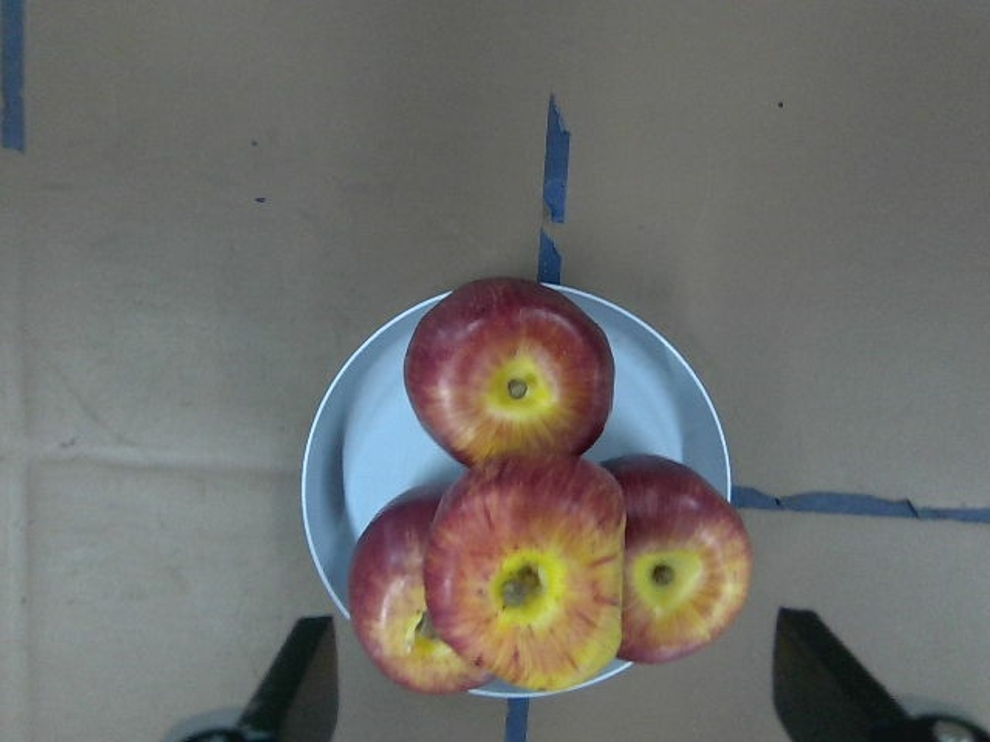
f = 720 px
Question: Figure out the distance from the fingertips to the plate @ 368,449. No need to be exact. Don't use digits.
Answer: eighteen centimetres

